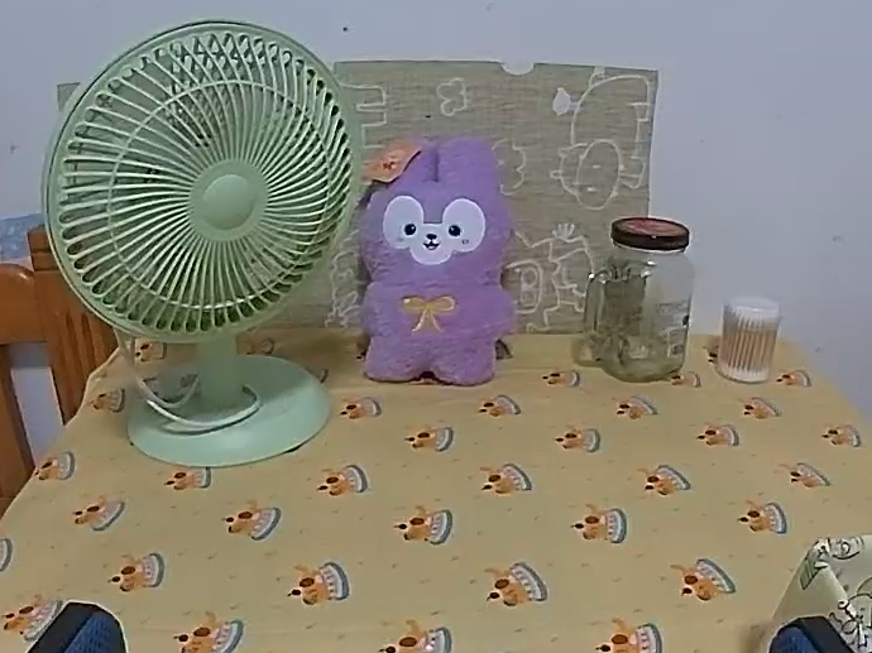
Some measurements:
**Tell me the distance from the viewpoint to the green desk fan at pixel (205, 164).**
It's roughly 44.3 centimetres from the lens.

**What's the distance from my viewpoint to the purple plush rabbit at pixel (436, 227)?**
Roughly 67.0 centimetres.

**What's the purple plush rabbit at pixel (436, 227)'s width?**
Looks like 12.1 centimetres.

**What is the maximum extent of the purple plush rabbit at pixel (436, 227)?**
21.8 centimetres end to end.

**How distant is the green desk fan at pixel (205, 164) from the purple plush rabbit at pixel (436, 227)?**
Straight line: 26.6 centimetres.

